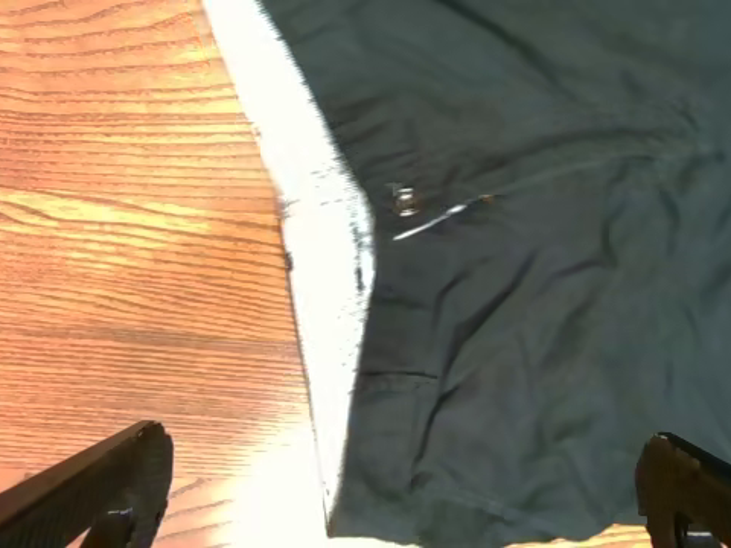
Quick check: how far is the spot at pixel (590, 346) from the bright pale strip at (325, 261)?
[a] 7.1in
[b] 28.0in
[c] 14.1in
[a]

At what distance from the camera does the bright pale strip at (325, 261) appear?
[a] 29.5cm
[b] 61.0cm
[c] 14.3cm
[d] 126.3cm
[a]

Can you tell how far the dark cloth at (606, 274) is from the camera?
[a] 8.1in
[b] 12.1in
[b]

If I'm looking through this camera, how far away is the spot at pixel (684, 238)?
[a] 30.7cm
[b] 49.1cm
[a]

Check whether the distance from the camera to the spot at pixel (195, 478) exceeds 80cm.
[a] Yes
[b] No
[b]

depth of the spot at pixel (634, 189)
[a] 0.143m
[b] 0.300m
[b]

